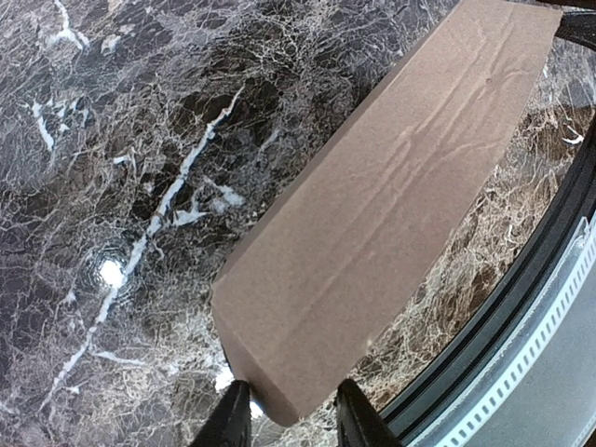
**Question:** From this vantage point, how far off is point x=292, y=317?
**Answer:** Roughly 3.3 inches

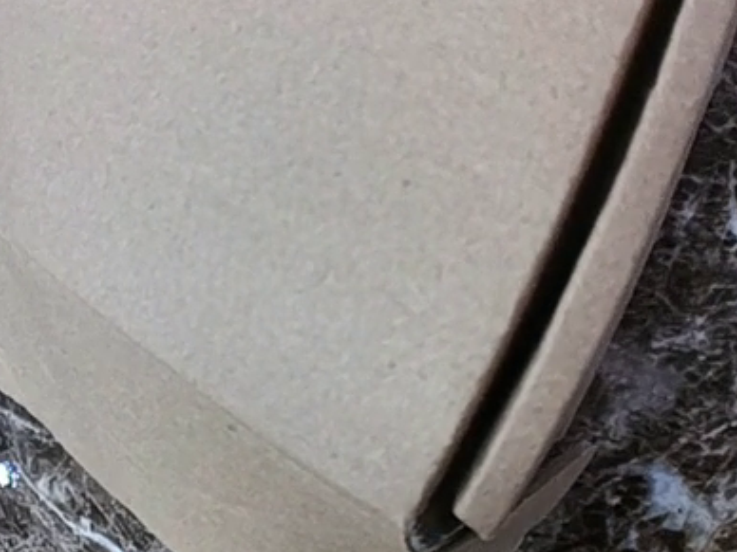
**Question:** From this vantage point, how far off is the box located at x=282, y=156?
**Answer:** Roughly 2.8 inches

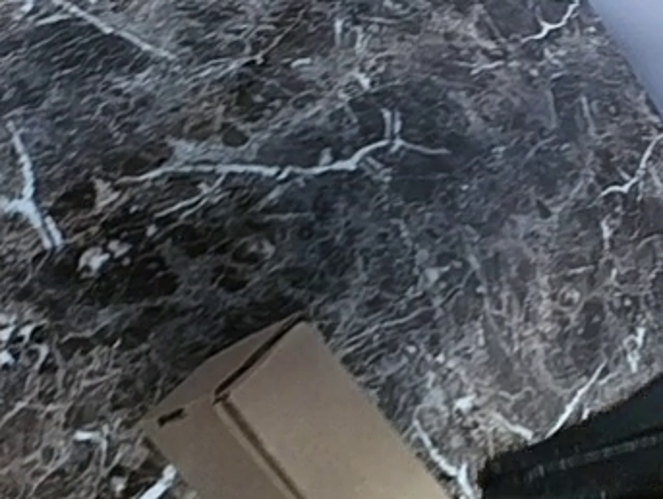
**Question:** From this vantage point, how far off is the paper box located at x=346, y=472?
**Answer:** Roughly 9.0 inches

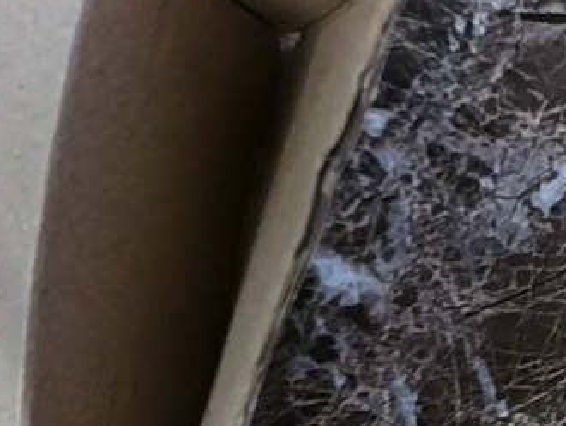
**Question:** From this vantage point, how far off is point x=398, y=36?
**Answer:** Roughly 4.4 inches

